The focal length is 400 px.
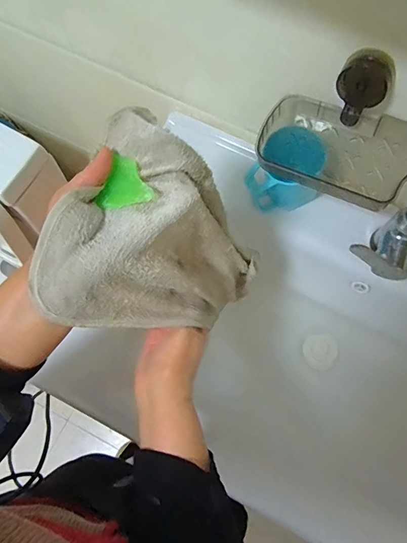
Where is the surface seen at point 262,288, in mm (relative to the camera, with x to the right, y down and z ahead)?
(105, 31, 720)

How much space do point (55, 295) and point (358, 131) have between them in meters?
0.436

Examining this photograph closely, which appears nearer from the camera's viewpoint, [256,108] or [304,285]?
[256,108]

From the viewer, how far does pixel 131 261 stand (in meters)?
0.323

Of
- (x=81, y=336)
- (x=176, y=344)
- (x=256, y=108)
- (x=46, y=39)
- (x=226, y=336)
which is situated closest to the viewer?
(x=176, y=344)

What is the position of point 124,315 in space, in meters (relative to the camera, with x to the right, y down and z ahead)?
(-0.067, 0.037, 0.341)

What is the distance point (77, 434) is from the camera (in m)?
1.292

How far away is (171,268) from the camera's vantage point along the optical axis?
0.361 m

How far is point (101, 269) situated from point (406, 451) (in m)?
0.567

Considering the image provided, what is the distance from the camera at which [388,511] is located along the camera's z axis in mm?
604

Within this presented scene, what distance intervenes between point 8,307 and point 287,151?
40.3 cm

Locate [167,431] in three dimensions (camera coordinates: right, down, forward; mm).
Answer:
(-31, 139, 350)

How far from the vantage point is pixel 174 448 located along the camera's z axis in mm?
345

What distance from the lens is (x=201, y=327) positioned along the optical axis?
400 mm

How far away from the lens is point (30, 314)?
30.1 centimetres

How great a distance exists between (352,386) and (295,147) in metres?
0.399

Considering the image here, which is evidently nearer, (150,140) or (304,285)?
(150,140)

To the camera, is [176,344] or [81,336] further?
[81,336]

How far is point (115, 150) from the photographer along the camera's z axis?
1.139 feet

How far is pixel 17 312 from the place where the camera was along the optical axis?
0.985 ft

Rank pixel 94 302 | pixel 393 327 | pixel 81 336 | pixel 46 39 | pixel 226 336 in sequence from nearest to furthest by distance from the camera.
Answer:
pixel 94 302 < pixel 81 336 < pixel 393 327 < pixel 226 336 < pixel 46 39

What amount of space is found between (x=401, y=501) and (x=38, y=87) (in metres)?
1.178

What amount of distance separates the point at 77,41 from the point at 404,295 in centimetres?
83.6
